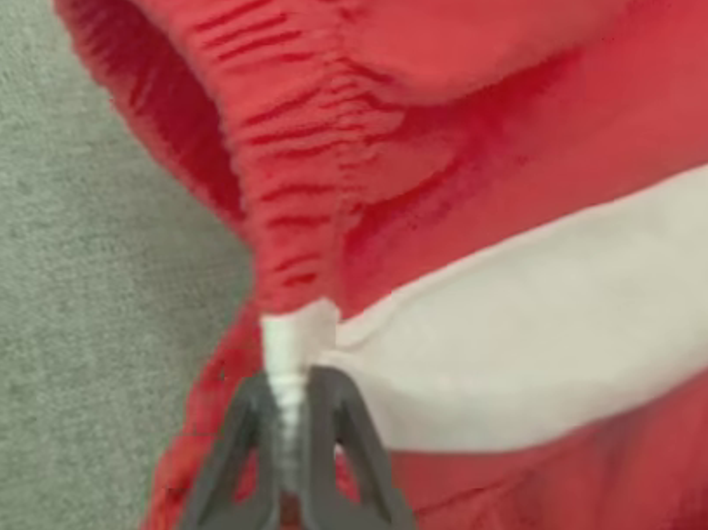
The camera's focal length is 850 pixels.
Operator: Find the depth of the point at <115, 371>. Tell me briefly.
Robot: Looks like 13.4 cm.
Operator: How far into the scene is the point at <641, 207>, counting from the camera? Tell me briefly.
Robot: 13.8 cm from the camera.
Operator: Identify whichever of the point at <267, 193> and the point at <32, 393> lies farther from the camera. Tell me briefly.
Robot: Looks like the point at <32, 393>.
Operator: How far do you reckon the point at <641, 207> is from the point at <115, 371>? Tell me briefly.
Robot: Around 8.7 cm, point to point.
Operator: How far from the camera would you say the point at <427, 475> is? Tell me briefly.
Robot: Somewhere near 12.2 cm.
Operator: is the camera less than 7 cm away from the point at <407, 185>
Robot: nope
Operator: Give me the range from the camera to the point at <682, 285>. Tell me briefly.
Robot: 13.3 cm, roughly.
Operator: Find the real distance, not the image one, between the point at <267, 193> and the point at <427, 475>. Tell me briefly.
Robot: Around 4.8 cm, point to point.
